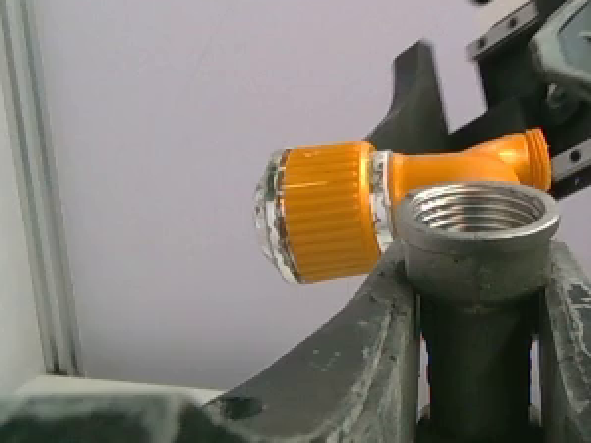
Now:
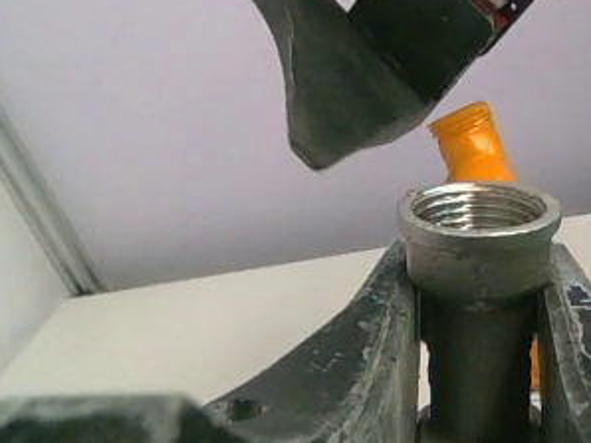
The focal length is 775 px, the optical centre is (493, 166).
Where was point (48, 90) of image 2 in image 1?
[104, 164]
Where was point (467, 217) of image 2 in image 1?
moved
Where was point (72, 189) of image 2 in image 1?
[88, 264]
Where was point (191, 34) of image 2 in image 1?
[256, 149]
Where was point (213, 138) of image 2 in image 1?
[241, 250]
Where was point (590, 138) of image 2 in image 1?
out of view
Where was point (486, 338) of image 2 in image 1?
moved
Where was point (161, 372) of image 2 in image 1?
out of view
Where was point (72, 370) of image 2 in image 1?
out of view
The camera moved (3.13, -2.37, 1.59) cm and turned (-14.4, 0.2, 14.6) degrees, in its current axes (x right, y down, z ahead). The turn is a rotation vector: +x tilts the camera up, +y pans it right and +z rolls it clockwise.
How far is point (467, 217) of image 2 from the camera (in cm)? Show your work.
In image 1: it moved, so can't triangulate
Estimated depth ≈ 13.2 cm
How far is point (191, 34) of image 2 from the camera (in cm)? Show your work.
In image 1: (256, 149)
Lens distortion: small
With the camera's turn undone = (256, 149) rotated by (14.4, -0.2, -14.6) degrees = (225, 15)
Shift in x = 225 − 191 = 34 px
Pixels from centre = 225 − 493 = -268 px
Depth = (focal length × move right − pixels from centre × move ahead) ÷ shift = (775 × 3.13 − (-268) × 1.59) ÷ 34 = (2425.75 − (-426.12)) ÷ 34 = 2851.87 ÷ 34 = 83.9 cm
